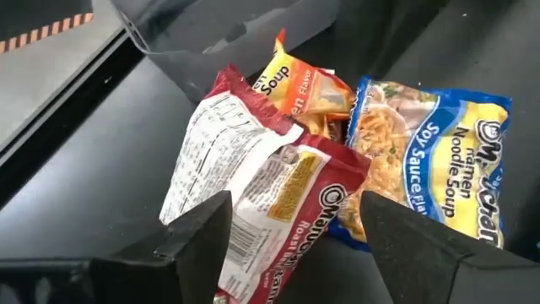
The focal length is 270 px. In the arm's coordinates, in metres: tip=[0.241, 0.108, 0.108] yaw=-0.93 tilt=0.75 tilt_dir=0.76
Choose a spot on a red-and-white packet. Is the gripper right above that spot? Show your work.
Red-and-white packet: pixel (289, 173)
Spot straight below the gripper: (299, 218)
Gap right in the image: about -0.004 m
Gap up in the image: about 0.021 m
Image right, in the arm's axes = (cos(yaw), sin(yaw)) = (cos(-0.93), sin(-0.93)) = (0.598, -0.802)
Image up, in the arm's axes = (-sin(yaw), cos(yaw)) = (0.802, 0.598)
Move = gap right * image right + gap up * image up = -0.004 * (0.598, -0.802) + 0.021 * (0.802, 0.598) = (0.014, 0.016) m
Goal = tip + move = (0.241, 0.108) + (0.014, 0.016) = (0.255, 0.124) m
Length of the move = sqrt(0.014^2 + 0.016^2) = 0.021 m
Lined up (within 0.02 m)? 0.021 >= 0.02, so no
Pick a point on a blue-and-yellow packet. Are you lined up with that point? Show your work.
Blue-and-yellow packet: pixel (428, 133)
Spot straight below the gripper: (299, 218)
Gap right in the image: about 0.096 m
Gap up in the image: about 0.067 m
Image right, in the arm's axes = (cos(yaw), sin(yaw)) = (cos(-0.93), sin(-0.93)) = (0.598, -0.802)
Image up, in the arm's axes = (-sin(yaw), cos(yaw)) = (0.802, 0.598)
Move = gap right * image right + gap up * image up = 0.096 * (0.598, -0.802) + 0.067 * (0.802, 0.598) = (0.111, -0.037) m
Goal = tip + move = (0.241, 0.108) + (0.111, -0.037) = (0.352, 0.071) m
Length of the move = sqrt(0.111^2 + (-0.037)^2) = 0.117 m
Lined up (within 0.02 m)? 0.117 >= 0.02, so no
